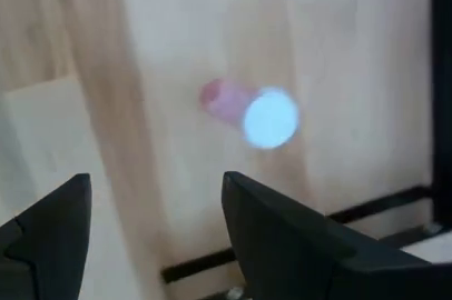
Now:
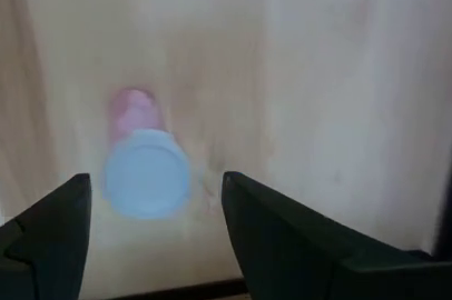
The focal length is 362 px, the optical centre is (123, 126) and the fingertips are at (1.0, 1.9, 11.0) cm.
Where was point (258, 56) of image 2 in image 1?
[289, 49]
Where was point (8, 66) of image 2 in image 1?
[116, 74]
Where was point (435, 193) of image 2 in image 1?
[425, 138]
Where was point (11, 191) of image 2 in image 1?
[117, 174]
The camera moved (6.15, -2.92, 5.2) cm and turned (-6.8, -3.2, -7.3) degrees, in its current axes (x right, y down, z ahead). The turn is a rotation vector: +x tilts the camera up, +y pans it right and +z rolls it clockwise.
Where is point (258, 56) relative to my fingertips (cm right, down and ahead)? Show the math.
Same point in image 1: (289, 49)
Lens distortion: small
With the camera's turn undone = (289, 49) rotated by (6.8, 3.2, 7.3) degrees = (332, 25)
Parallax in x = 332 - 258 = 74 px
Pixels from centre = 332 - 123 = 209 px
Depth = (focal length * move right - pixels from centre * move ahead) / parallax = (362 * 6.15 - 209 * 5.2) / 74 = (2226.3 - 1086.8) / 74 = 1139.5 / 74 = 15.4 cm
Right of the camera = (x - centre x) * depth / focal length = (258 - 123) * 15.4 / 362 = 5.7 cm
Down from the camera = (y - centre y) * depth / focal length = (56 - 126) * 15.4 / 362 = -3.0 cm
From the fingertips = (right, down, depth) - fingertips = (5.7, -3.0, 15.4) - (1.0, 1.9, 11.0) = (4.7, -4.9, 4.4) cm
Would the fingertips close on that exact spot? no
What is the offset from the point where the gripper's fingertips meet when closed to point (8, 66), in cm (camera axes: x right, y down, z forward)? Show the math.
Same point in image 1: (116, 74)
Lens distortion: small
With the camera's turn undone = (116, 74) rotated by (6.8, 3.2, 7.3) degrees = (146, 30)
Parallax in x = 146 - 8 = 138 px
Pixels from centre = 146 - 123 = 23 px
Depth = (focal length * move right - pixels from centre * move ahead) / parallax = (362 * 6.15 - 23 * 5.2) / 138 = (2226.3 - 119.6) / 138 = 2106.7 / 138 = 15.3 cm
Right of the camera = (x - centre x) * depth / focal length = (8 - 123) * 15.3 / 362 = -4.9 cm
Down from the camera = (y - centre y) * depth / focal length = (66 - 126) * 15.3 / 362 = -2.5 cm
From the fingertips = (right, down, depth) - fingertips = (-4.9, -2.5, 15.3) - (1.0, 1.9, 11.0) = (-5.9, -4.4, 4.3) cm
Would the fingertips close on that exact spot? no
